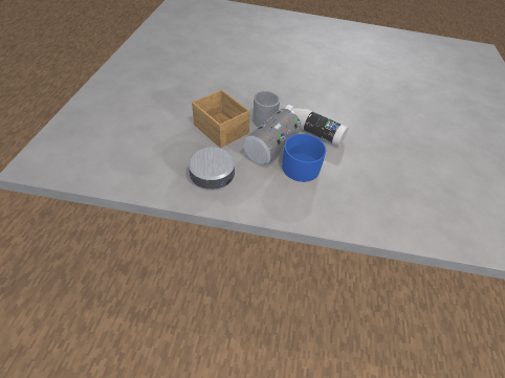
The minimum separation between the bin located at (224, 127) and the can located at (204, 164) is 1.2 in.
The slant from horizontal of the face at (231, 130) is 90°.
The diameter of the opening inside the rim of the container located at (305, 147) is 3.0 in.
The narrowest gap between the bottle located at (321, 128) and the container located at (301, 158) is 2.1 in.
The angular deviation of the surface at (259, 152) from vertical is 0°.
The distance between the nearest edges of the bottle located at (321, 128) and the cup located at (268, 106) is 0.5 in.
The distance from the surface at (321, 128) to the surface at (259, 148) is 6.2 in.
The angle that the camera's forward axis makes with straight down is 40°.
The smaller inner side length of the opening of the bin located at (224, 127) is 2.8 in.
